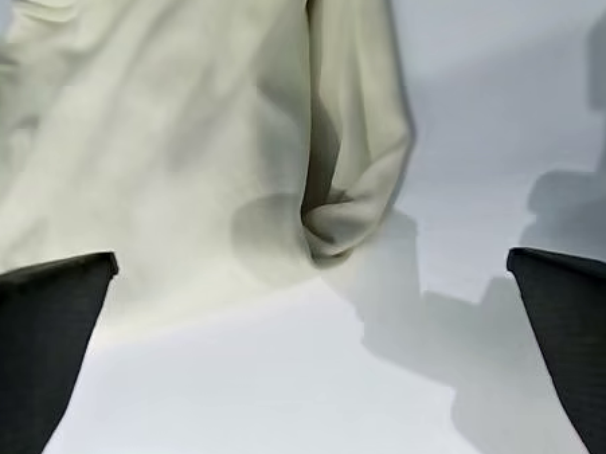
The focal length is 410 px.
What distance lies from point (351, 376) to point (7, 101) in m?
0.355

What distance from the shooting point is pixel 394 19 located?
0.150 metres

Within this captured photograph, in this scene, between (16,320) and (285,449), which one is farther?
(285,449)

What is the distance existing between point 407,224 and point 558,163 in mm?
46

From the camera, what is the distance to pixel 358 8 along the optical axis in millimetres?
154

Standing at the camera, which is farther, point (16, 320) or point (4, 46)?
point (4, 46)

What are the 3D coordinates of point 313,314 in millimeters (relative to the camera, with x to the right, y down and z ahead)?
(4, 32, 145)

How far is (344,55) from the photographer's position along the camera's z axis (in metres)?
0.156

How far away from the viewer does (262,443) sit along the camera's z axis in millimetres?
152

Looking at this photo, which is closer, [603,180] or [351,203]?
[603,180]

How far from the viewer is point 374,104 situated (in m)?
0.143

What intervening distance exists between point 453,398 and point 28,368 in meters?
0.102

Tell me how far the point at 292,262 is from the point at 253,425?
67 millimetres

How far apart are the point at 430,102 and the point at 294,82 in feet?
0.174

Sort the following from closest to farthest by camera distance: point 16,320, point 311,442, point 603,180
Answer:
point 16,320 < point 603,180 < point 311,442

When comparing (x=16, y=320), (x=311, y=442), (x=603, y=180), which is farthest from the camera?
(x=311, y=442)

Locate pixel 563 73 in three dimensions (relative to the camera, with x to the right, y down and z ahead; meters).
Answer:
(0.073, -0.043, 0.111)

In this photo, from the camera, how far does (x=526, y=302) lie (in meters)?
0.088

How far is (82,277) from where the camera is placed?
93 mm

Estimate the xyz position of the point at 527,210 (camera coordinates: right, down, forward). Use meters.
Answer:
(0.064, -0.005, 0.110)

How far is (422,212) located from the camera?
0.426ft

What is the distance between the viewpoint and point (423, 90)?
137 mm

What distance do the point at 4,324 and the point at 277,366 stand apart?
0.325 feet
